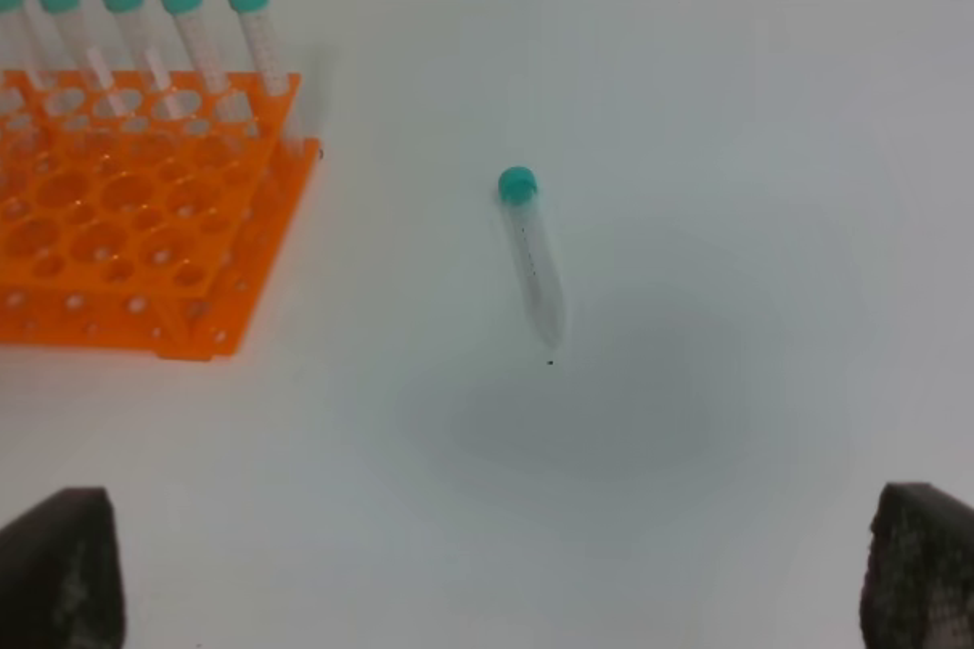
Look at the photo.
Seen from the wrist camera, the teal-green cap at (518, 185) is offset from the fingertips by 1.3 inches to the right.
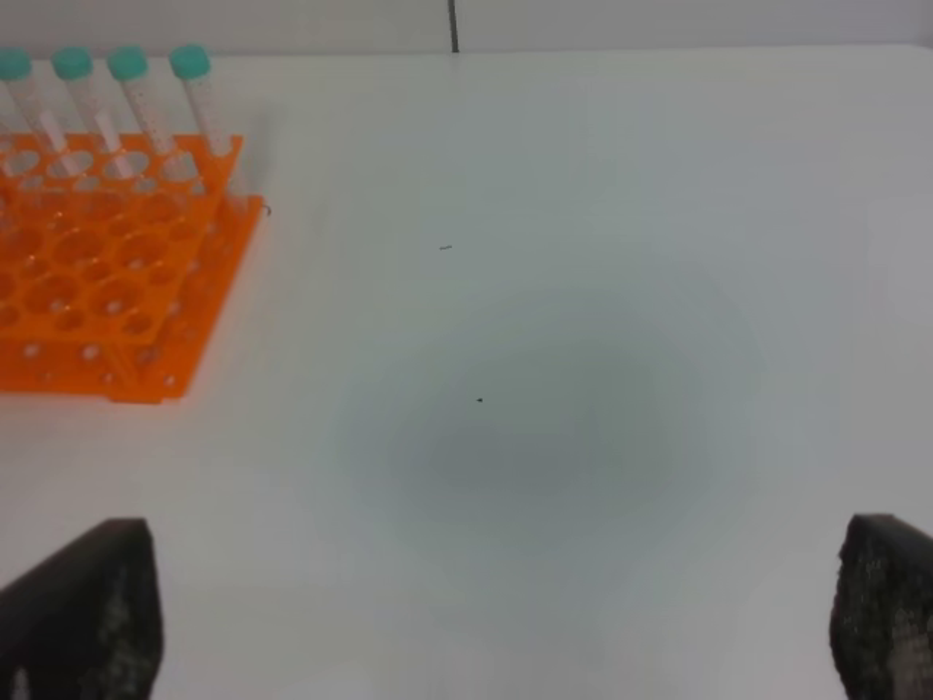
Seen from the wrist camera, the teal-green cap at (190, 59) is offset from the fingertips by 5.8 inches to the left.
